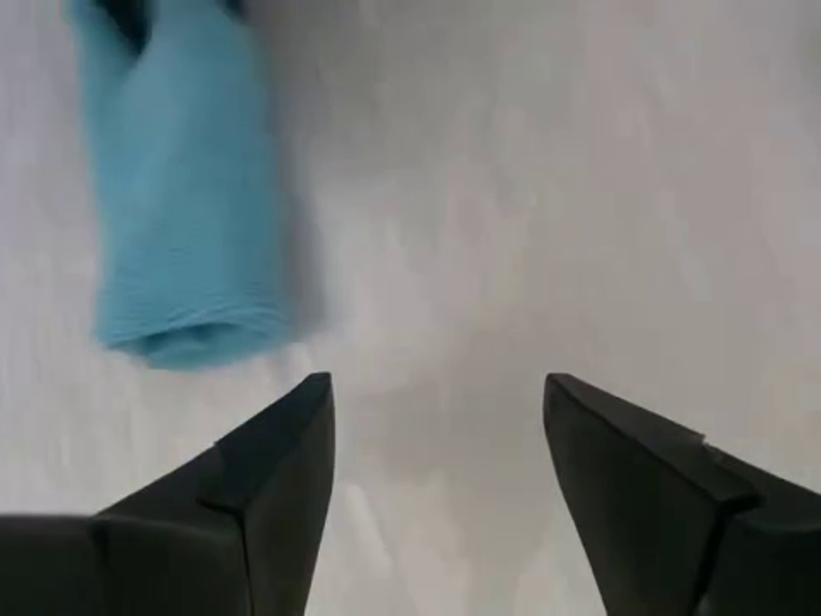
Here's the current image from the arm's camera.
Q: how far ahead along the gripper direction is the towel seen at (x=194, y=310)
Use a full sentence.
A: The fingertips would draw even with the towel seen at (x=194, y=310) after a forward move of 6.3 cm.
Q: is the towel seen at (x=194, y=310) on the gripper's right side
A: no
